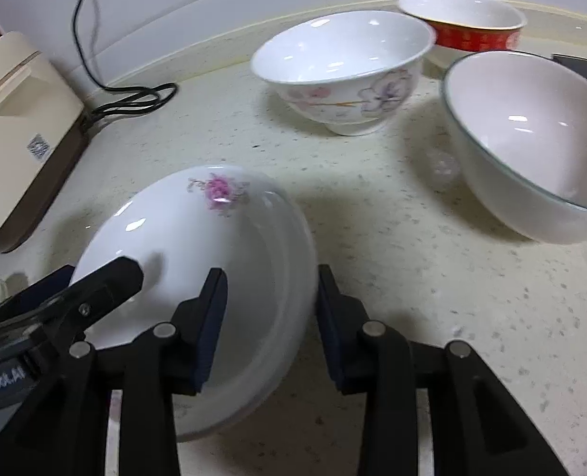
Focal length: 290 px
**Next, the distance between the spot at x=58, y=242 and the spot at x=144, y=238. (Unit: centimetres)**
about 15.0cm

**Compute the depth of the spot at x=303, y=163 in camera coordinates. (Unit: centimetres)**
about 18.2cm

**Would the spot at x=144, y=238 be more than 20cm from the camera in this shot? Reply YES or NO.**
NO

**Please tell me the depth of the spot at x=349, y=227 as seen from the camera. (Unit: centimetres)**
about 15.0cm

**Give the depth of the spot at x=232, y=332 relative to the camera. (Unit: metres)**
about 0.130m

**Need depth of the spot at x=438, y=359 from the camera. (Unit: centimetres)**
about 7.0cm

